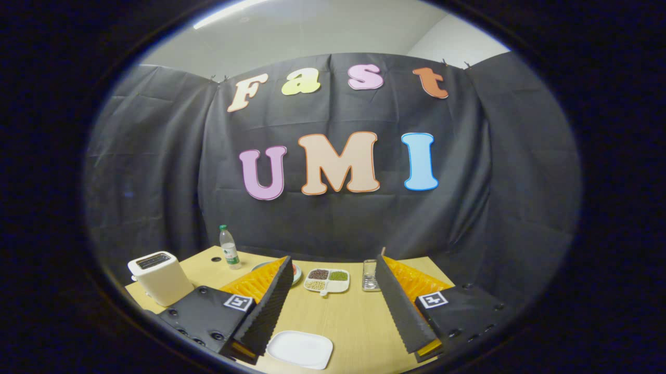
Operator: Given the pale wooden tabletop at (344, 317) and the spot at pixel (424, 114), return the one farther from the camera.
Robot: In this photo, of the pale wooden tabletop at (344, 317) and the spot at pixel (424, 114), the more distant one is the spot at pixel (424, 114).
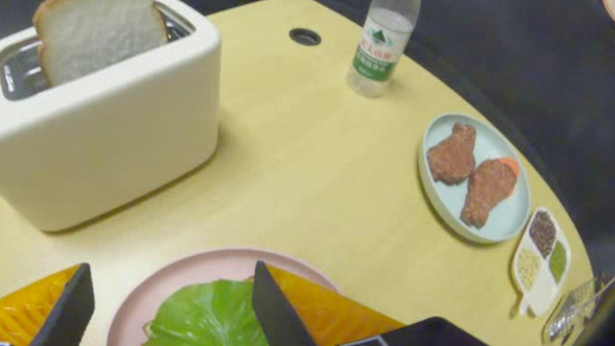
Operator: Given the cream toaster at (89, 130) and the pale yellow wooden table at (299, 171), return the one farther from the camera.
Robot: In this photo, of the cream toaster at (89, 130) and the pale yellow wooden table at (299, 171), the more distant one is the pale yellow wooden table.
